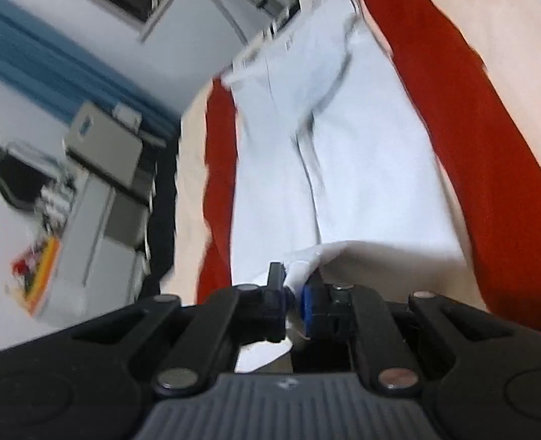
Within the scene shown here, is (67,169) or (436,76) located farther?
(67,169)

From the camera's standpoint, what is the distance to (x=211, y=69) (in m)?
1.90

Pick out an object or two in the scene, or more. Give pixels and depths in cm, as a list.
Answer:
- grey cabinet (106, 191): 157.0 cm

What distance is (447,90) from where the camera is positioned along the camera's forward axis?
322 millimetres

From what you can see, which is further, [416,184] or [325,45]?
[325,45]

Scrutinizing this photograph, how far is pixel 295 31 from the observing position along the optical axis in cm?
60.3

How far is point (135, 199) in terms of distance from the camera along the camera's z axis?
4.910 feet

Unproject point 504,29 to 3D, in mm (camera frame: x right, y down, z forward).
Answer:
(238, -189, 292)

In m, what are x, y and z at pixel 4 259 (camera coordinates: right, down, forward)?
(-1.211, 0.211, 1.404)

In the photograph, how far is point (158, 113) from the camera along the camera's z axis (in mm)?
2029

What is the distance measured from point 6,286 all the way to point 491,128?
5.855ft

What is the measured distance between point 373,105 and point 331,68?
0.421ft

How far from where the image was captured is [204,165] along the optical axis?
0.68 metres

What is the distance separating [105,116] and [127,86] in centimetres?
48.5

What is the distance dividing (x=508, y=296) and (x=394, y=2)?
41.4 cm

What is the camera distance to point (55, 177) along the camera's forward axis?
5.899ft

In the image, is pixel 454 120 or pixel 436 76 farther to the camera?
pixel 436 76

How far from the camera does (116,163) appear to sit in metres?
1.48
